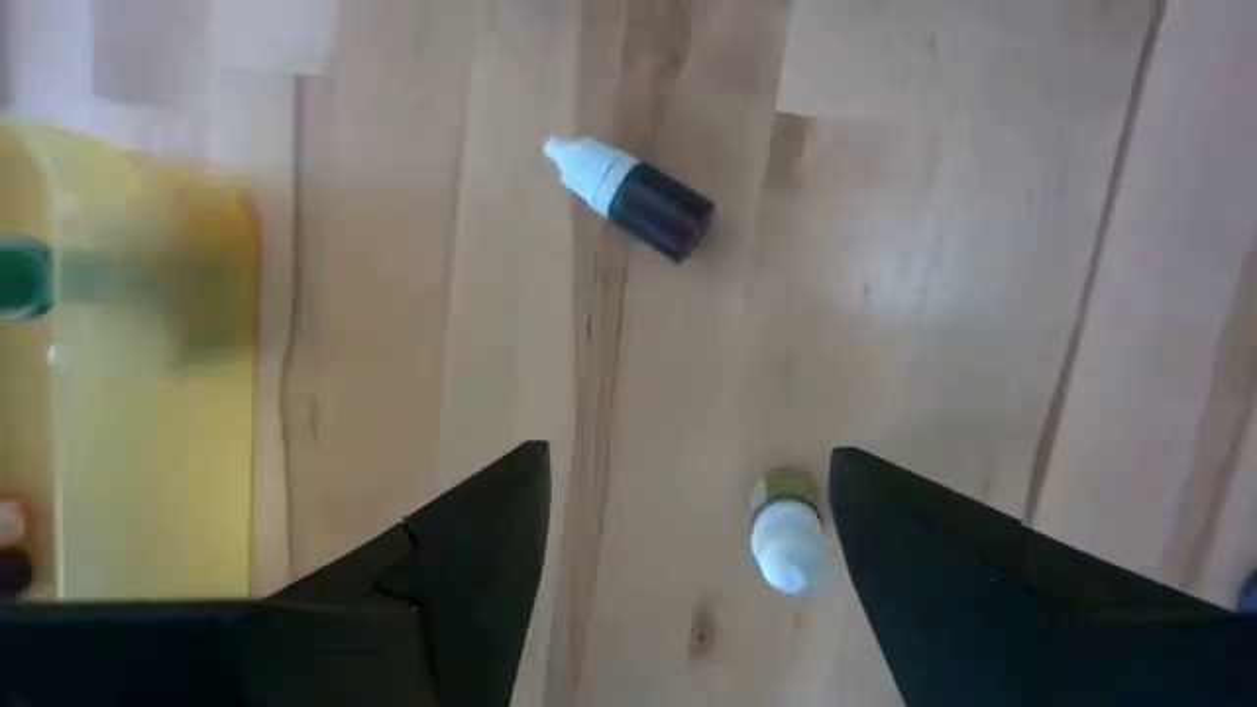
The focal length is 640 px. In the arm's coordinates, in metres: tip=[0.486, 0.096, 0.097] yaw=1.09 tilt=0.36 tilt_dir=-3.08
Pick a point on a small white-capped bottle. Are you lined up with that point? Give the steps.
Small white-capped bottle: at (780, 535)
Where the gripper would land: (721, 414)
Offset right in the image ≈ 0.016 m
Offset up in the image ≈ -0.024 m
Image right, in the arm's axes = (cos(yaw), sin(yaw)) = (cos(1.09), sin(1.09)) = (0.462, 0.887)
Image up, in the arm's axes = (-sin(yaw), cos(yaw)) = (-0.887, 0.462)
Move = offset right × image right + offset up × image up = 0.016 × (0.462, 0.887) + (-0.024) × (-0.887, 0.462) = (0.029, 0.003) m
New position = tip + move = (0.486, 0.096) + (0.029, 0.003) = (0.515, 0.099) m
Distance to move = √(0.029² + 0.003²) = 0.029 m
Lined up (within 0.02 m)? 0.029 ≥ 0.02, so no
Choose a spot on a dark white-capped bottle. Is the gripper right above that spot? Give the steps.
Dark white-capped bottle: at (633, 193)
Where the gripper would land: (721, 414)
Offset right in the image ≈ -0.021 m
Offset up in the image ≈ 0.060 m
Image right, in the arm's axes = (cos(yaw), sin(yaw)) = (cos(1.09), sin(1.09)) = (0.462, 0.887)
Image up, in the arm's axes = (-sin(yaw), cos(yaw)) = (-0.887, 0.462)
Move = offset right × image right + offset up × image up = -0.021 × (0.462, 0.887) + 0.060 × (-0.887, 0.462) = (-0.063, 0.009) m
New position = tip + move = (0.486, 0.096) + (-0.063, 0.009) = (0.423, 0.105) m
Distance to move = √((-0.063)² + 0.009²) = 0.064 m
Lined up (within 0.02 m)? 0.064 ≥ 0.02, so no
